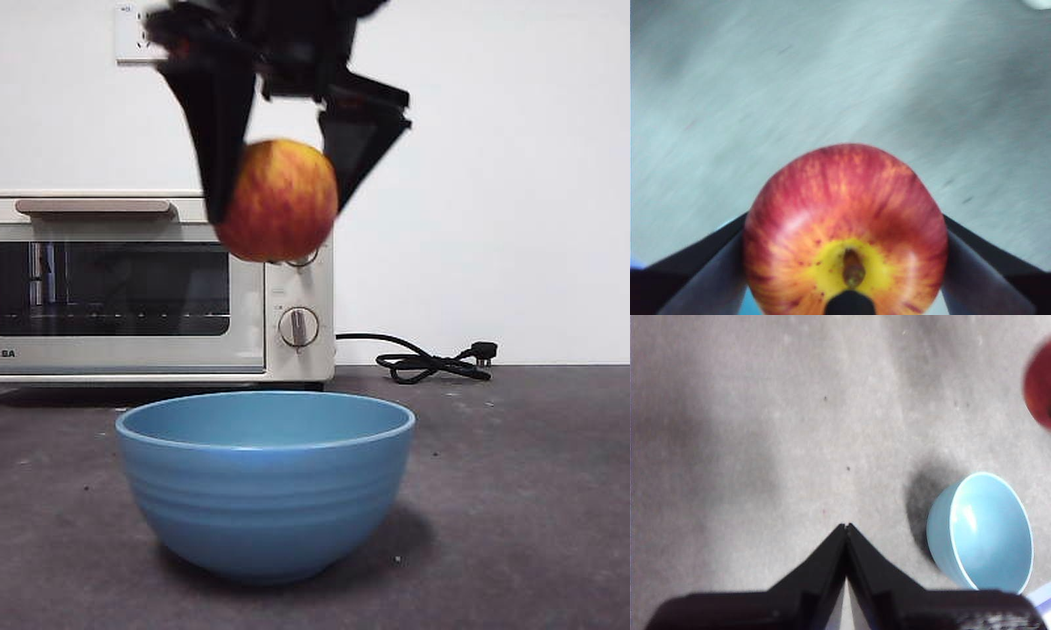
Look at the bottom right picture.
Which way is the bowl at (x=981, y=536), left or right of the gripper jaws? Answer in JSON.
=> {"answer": "right"}
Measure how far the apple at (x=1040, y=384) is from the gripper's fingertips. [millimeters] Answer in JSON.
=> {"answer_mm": 193}
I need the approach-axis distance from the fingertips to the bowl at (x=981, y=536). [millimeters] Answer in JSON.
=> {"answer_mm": 179}
